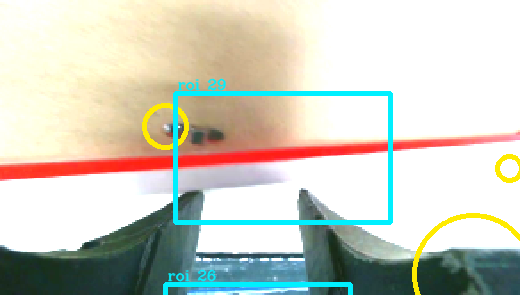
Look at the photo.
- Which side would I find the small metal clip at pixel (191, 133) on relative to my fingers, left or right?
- Left
